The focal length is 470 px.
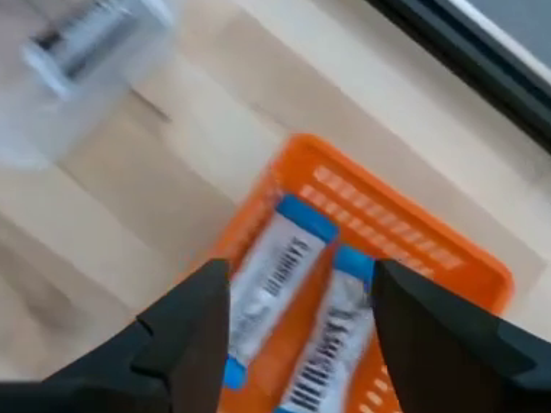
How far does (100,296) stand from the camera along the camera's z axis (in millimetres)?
231

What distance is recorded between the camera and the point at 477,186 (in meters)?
0.262

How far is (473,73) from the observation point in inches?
10.34

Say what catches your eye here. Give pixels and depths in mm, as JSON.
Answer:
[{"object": "orange basket", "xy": [416, 239], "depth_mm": 213}]

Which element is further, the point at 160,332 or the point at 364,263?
the point at 364,263

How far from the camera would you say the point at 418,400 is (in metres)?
0.085

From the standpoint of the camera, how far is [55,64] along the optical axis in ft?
0.758

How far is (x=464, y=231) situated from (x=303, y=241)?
0.302ft

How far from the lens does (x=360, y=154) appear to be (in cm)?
25.6

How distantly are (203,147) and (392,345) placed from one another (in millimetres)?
175

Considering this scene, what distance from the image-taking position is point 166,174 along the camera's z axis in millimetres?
243

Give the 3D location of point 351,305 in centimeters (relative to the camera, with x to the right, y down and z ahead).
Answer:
(3.7, 4.8, 23.0)

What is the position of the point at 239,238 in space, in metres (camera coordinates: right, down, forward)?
(-0.015, 0.014, 0.204)

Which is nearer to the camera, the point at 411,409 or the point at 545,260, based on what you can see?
the point at 411,409

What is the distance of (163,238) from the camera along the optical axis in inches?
9.38

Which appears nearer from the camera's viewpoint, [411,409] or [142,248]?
[411,409]

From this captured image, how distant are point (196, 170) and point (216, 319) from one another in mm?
169
